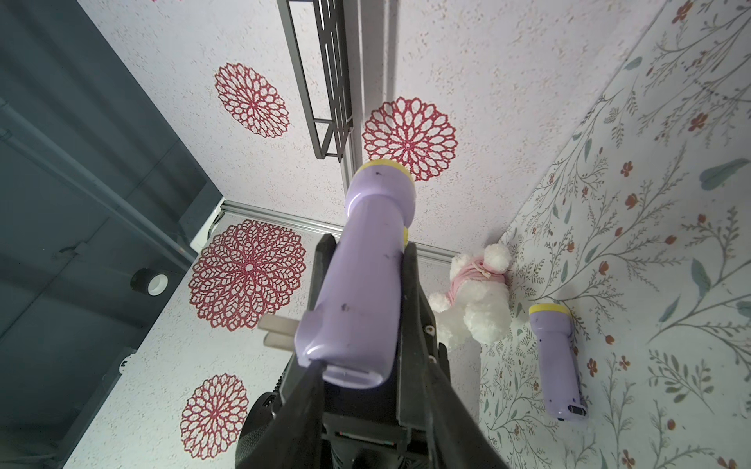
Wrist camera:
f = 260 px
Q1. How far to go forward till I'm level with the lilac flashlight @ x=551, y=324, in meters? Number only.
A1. 0.190

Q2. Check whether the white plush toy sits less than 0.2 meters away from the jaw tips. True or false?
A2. False

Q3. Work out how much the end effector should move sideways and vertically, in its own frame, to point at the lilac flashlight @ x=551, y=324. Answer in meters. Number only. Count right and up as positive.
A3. (+0.228, -0.165)

